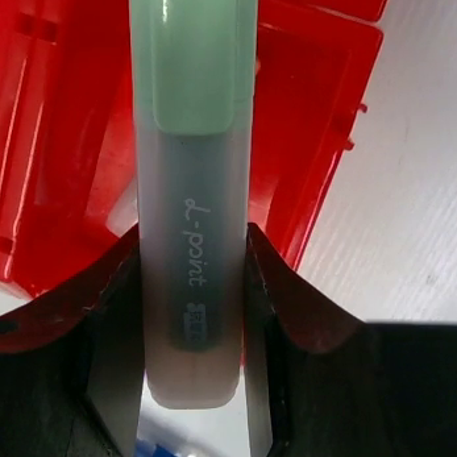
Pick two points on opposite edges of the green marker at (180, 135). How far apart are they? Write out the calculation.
True size ~ 2.1 cm
Edge pixels: (137, 135), (250, 135)
Size in pixels = 250 - 137 = 113 px
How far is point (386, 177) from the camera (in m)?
0.261
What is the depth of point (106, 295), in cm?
9.2
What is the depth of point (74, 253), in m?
0.274
